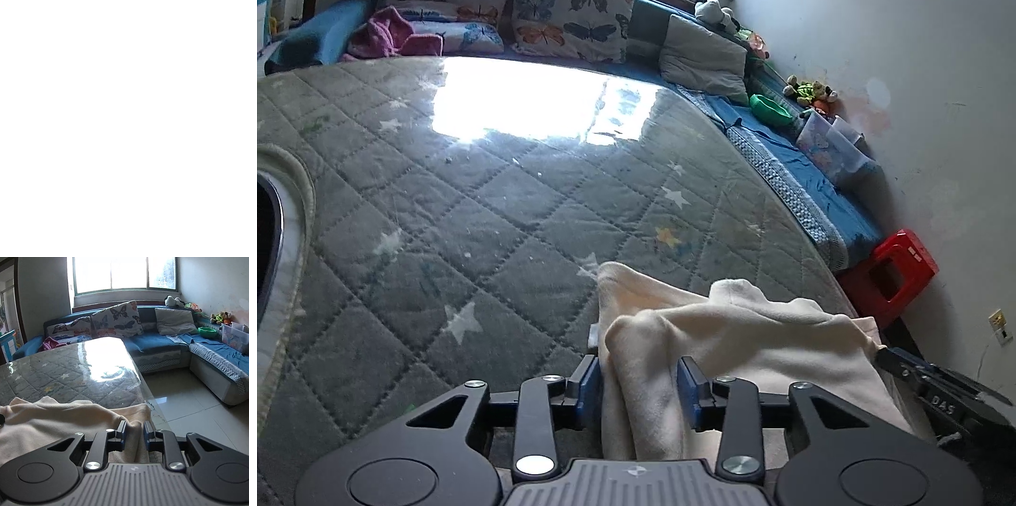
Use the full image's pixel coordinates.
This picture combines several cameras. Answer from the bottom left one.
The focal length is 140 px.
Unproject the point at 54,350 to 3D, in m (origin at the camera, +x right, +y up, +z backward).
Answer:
(-0.287, 0.131, -0.521)

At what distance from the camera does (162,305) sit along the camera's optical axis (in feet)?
6.90

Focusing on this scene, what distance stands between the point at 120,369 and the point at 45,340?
148.2cm

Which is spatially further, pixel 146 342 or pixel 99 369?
pixel 146 342

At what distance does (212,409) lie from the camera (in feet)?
3.38

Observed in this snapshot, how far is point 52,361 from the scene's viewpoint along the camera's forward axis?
42.0 cm

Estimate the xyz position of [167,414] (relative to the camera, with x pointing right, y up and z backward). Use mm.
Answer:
(339, -257, -1054)

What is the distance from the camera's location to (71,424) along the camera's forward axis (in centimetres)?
17.9

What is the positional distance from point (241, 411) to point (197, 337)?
1.01m

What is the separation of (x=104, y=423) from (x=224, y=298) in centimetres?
220.8

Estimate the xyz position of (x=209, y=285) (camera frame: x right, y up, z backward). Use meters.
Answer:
(1.272, 1.543, -1.530)

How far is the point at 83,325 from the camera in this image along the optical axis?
1.62 metres

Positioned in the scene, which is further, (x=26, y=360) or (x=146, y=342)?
(x=146, y=342)

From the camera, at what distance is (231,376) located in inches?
34.74

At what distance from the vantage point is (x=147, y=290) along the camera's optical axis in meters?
2.25

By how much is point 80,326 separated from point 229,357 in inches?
66.84

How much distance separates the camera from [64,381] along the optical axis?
1.009 feet

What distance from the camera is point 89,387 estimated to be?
0.908ft

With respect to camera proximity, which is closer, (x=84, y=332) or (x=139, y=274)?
(x=84, y=332)

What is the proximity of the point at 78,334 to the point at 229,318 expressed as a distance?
78.70 inches

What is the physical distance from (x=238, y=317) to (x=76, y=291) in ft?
8.59

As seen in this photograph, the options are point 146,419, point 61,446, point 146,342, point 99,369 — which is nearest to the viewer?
point 61,446

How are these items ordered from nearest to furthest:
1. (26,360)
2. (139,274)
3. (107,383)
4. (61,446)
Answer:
(61,446) → (107,383) → (26,360) → (139,274)
